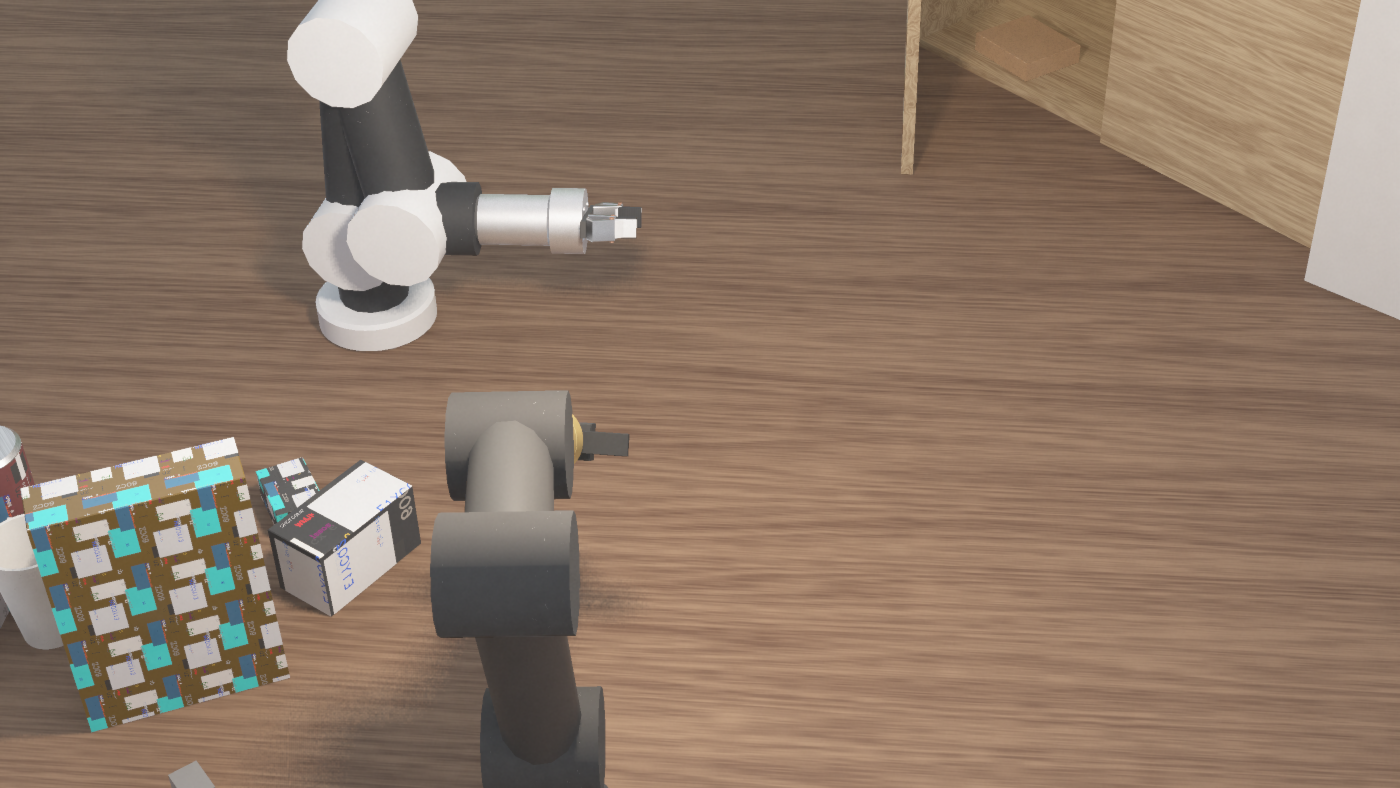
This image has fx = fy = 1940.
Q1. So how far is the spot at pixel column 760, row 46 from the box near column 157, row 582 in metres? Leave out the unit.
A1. 1.29

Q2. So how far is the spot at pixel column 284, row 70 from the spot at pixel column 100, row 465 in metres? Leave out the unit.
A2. 0.81

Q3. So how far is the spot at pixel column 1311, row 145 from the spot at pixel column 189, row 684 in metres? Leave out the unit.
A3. 1.30

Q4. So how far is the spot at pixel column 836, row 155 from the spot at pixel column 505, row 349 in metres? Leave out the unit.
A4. 0.53

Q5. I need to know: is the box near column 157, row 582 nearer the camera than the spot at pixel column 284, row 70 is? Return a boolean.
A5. True

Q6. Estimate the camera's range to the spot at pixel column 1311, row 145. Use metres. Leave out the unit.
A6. 2.12

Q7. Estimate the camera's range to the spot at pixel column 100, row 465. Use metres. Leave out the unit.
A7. 1.94

